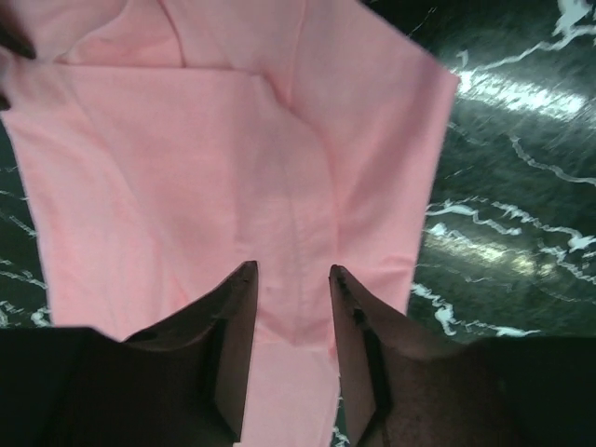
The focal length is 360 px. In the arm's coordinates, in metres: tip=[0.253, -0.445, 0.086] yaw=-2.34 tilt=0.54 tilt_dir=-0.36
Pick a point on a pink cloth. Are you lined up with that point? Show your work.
Pink cloth: at (196, 137)
Spot straight below the gripper: (321, 222)
Gap right in the picture ≈ -0.075 m
Gap up in the picture ≈ 0.044 m
Picture right, in the arm's axes = (cos(yaw), sin(yaw)) = (cos(-2.34), sin(-2.34)) = (-0.696, -0.718)
Picture up, in the arm's axes = (-sin(yaw), cos(yaw)) = (0.718, -0.696)
Move = gap right × picture right + gap up × picture up = -0.075 × (-0.696, -0.718) + 0.044 × (0.718, -0.696) = (0.084, 0.023) m
Target = tip + move = (0.253, -0.445) + (0.084, 0.023) = (0.337, -0.422) m
Distance to move = √(0.084² + 0.023²) = 0.087 m
Lined up (within 0.02 m)? 0.087 ≥ 0.02, so no
